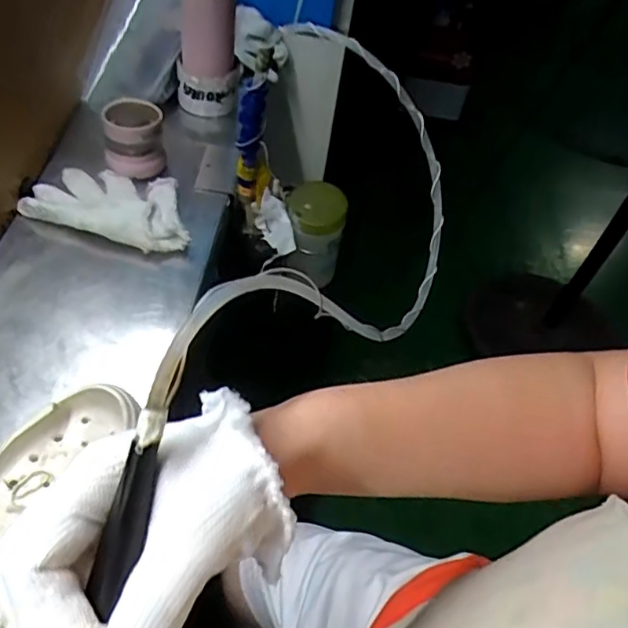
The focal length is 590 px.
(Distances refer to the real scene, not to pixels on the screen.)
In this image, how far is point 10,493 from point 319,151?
2.876ft

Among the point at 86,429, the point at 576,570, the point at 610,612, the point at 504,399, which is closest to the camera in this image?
the point at 610,612

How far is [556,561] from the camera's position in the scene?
9.08 inches

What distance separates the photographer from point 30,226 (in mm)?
637

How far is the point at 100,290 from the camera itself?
601 mm

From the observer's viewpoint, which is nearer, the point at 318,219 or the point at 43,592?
the point at 43,592

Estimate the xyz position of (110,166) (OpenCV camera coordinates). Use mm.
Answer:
(-242, -175, 701)

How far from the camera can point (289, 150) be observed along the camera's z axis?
3.903 ft

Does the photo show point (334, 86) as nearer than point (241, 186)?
No

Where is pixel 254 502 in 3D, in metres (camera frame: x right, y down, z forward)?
(-0.022, 0.069, 0.216)

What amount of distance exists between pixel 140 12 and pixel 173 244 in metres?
0.334

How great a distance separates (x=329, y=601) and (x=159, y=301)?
326 mm

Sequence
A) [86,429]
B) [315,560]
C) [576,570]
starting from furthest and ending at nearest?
[315,560] → [86,429] → [576,570]

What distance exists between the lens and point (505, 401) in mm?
306

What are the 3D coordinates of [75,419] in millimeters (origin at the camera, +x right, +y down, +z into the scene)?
(-191, 85, 474)

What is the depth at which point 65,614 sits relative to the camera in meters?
0.197

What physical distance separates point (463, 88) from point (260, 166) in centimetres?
199.8

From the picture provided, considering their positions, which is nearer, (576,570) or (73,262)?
(576,570)

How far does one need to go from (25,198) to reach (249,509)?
0.551 metres

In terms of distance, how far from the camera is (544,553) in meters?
0.242

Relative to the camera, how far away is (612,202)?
249.3 cm

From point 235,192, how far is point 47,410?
36.1 centimetres

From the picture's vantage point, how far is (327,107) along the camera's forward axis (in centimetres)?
105.1
